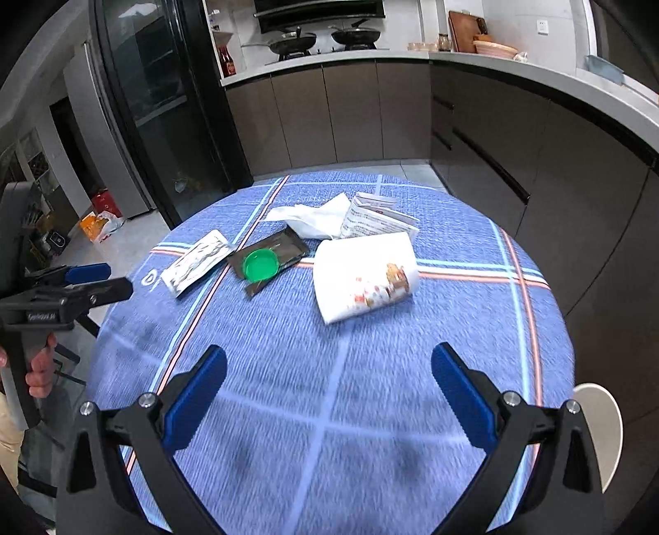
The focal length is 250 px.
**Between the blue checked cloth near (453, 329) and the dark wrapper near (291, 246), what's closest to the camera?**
the blue checked cloth

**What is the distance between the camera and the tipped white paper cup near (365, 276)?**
roughly 0.190 m

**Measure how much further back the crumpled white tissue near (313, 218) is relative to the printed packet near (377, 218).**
roughly 0.035 m

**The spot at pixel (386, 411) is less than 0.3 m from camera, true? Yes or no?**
yes

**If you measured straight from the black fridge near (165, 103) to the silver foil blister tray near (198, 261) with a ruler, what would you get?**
roughly 1.217 m

